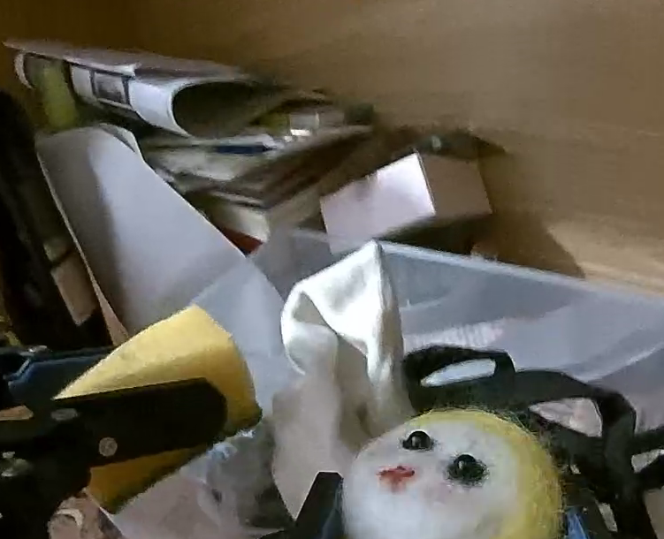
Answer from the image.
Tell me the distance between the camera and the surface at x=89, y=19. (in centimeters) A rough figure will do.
Estimated at 44 centimetres.

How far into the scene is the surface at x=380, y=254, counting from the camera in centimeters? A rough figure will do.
That's 18 centimetres.

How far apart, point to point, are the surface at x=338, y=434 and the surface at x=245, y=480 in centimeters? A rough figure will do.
About 4 centimetres.

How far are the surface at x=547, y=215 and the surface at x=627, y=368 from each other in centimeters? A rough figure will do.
Looks like 13 centimetres.

